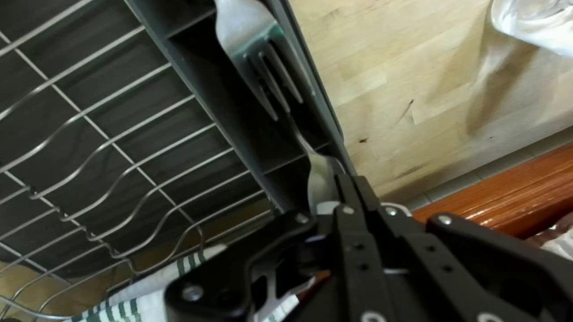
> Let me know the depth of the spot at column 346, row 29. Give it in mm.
313 mm
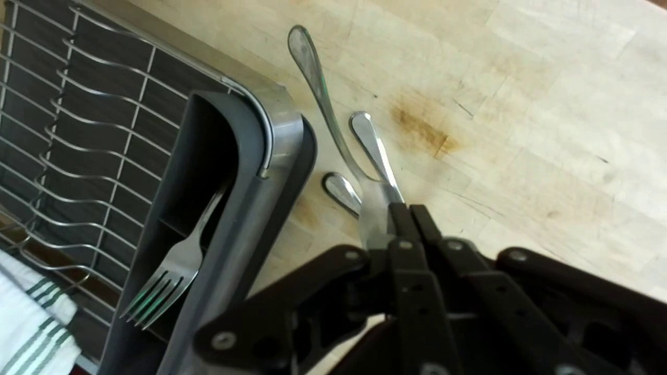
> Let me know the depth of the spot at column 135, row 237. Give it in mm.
430 mm
